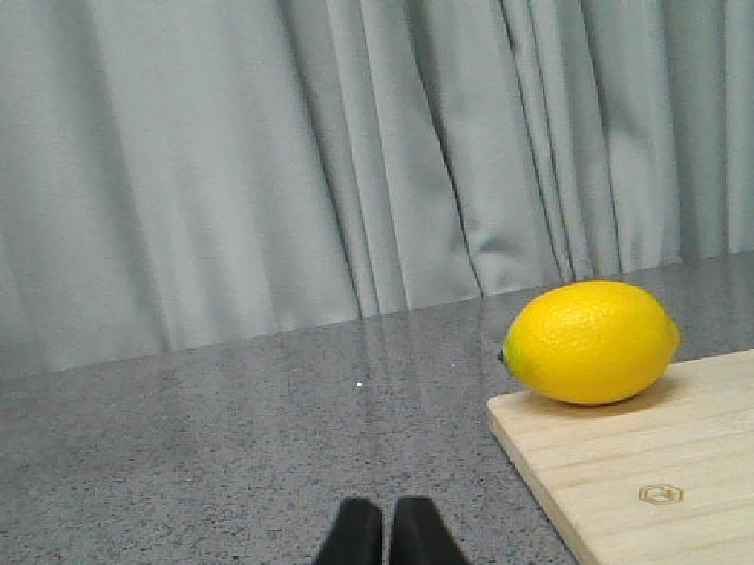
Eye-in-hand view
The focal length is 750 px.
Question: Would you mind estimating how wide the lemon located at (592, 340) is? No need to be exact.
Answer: I'd estimate 9 cm.

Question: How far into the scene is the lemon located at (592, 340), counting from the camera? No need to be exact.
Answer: The depth is 37 cm.

